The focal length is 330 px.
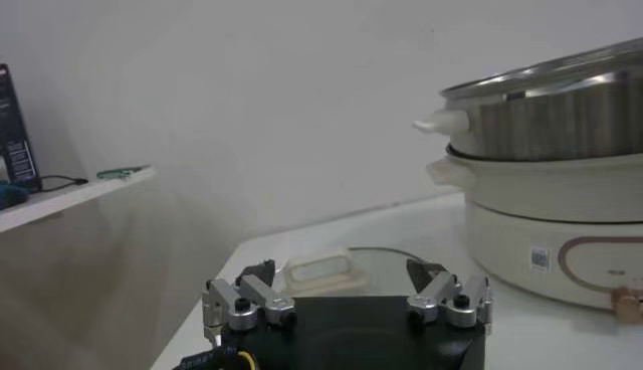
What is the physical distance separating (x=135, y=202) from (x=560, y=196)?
796mm

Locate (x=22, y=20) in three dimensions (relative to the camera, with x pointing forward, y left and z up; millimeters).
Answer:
(668, 615, 340)

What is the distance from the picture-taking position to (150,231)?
771mm

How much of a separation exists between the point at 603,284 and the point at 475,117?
7.04 inches

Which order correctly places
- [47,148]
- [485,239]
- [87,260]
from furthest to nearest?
[87,260], [47,148], [485,239]

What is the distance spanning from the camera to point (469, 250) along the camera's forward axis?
460 millimetres

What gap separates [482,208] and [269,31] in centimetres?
51.5

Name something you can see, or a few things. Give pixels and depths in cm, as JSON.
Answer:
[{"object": "steamer", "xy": [563, 111], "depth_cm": 25.4}]

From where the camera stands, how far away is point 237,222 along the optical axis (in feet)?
2.460

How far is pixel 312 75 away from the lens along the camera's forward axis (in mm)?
657

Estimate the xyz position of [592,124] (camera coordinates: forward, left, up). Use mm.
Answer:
(246, -201, 48)

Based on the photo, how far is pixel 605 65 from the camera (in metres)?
0.232

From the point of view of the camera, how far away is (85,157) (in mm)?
735

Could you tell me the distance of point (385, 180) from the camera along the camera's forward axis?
2.298 ft

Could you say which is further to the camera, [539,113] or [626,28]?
[626,28]

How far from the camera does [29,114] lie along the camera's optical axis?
717mm

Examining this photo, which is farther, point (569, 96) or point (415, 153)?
point (415, 153)

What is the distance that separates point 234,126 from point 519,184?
554 millimetres
